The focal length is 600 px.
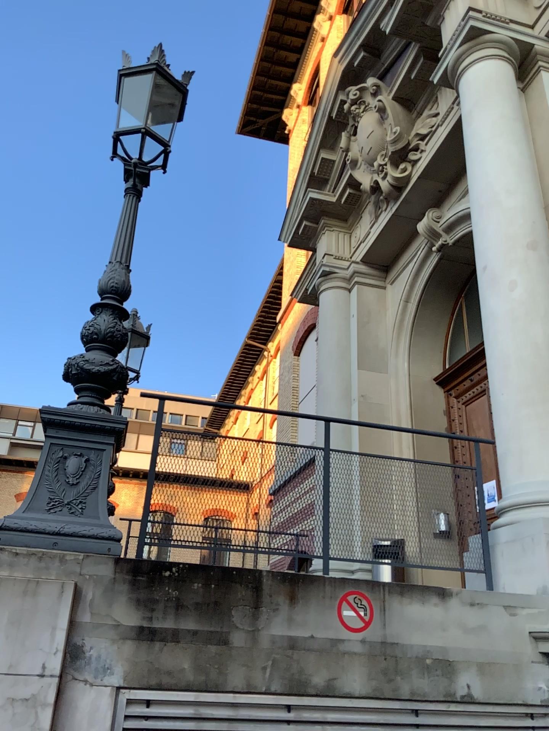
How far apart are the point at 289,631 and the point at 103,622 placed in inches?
34.9

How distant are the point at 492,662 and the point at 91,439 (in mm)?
2430

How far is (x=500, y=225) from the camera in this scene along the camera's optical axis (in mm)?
4883

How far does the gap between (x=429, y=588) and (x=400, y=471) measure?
78cm

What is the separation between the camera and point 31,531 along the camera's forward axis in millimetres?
2912

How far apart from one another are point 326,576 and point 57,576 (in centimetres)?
135

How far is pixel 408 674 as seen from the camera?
304 centimetres

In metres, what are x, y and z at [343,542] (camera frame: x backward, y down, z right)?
(-3.65, 1.12, 0.42)

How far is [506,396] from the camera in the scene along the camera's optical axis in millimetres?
4344

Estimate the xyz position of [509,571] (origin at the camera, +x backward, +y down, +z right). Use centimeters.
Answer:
(-378, 133, 147)

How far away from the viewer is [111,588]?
2828 millimetres

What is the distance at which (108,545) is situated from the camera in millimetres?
2977

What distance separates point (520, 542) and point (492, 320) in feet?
5.57

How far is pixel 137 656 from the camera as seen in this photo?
2.75 m

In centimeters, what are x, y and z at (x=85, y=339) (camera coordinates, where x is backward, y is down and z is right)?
(-355, -11, -110)

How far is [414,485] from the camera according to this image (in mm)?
3879

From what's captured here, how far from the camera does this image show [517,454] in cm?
407
